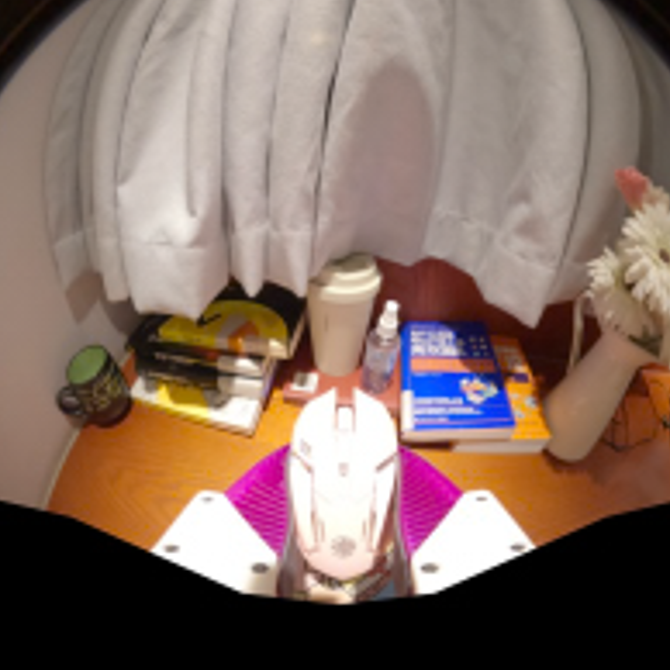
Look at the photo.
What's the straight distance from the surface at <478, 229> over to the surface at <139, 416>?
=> 538 millimetres
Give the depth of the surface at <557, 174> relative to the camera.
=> 183 millimetres
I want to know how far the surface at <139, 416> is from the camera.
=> 371 millimetres
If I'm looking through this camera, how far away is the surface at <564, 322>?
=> 447 millimetres
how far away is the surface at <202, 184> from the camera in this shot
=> 192 millimetres
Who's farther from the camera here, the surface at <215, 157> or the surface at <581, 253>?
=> the surface at <581, 253>
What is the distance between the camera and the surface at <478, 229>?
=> 334 millimetres
